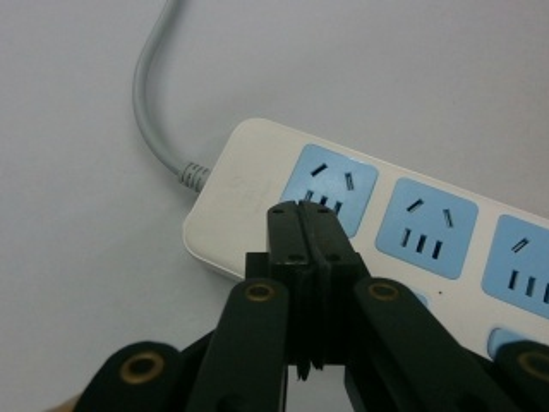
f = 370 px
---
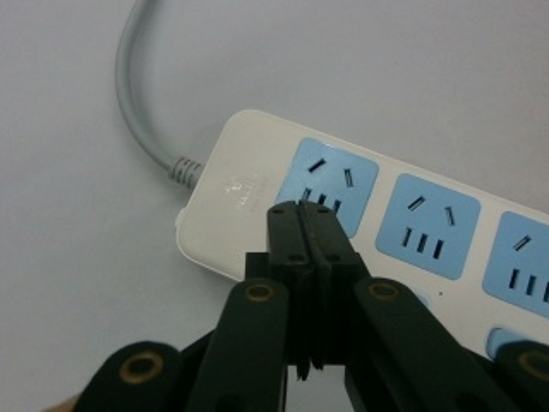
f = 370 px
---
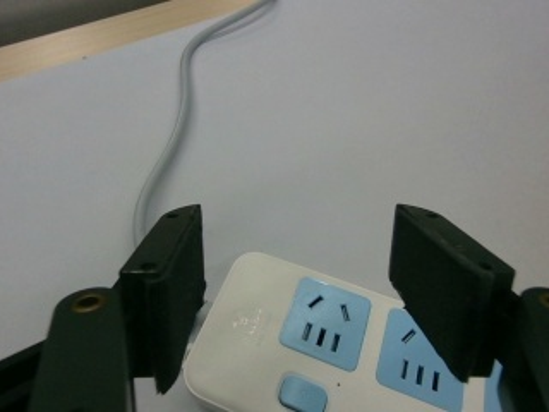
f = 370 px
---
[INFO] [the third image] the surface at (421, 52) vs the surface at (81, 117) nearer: the surface at (81, 117)
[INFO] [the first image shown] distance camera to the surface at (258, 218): 15.6 cm
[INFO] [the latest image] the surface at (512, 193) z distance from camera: 25.2 cm
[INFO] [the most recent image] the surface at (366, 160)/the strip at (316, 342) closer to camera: the strip at (316, 342)
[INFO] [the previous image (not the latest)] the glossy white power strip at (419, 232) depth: 14.7 cm
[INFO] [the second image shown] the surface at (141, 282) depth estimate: 17.4 cm
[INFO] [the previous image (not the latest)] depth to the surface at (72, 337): 16.8 cm
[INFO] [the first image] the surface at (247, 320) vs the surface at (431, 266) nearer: the surface at (247, 320)
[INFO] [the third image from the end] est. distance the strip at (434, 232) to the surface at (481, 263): 2.0 cm
